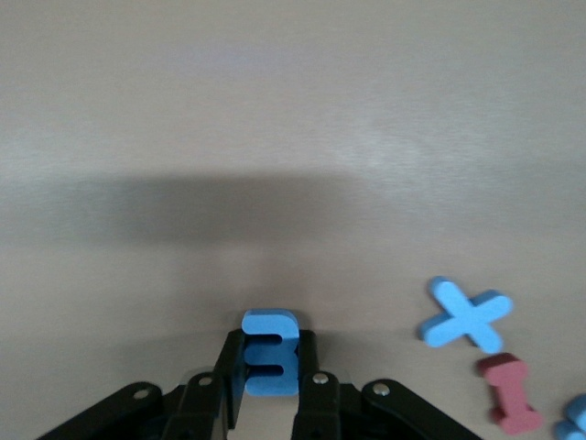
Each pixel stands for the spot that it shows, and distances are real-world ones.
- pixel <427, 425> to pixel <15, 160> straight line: 7.2 in
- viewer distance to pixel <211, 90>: 5.7 in
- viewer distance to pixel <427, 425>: 3.6 in
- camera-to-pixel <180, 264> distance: 6.0 in
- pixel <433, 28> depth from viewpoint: 5.5 in
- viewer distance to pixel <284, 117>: 5.7 in
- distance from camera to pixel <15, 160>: 5.9 in
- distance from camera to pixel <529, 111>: 5.6 in
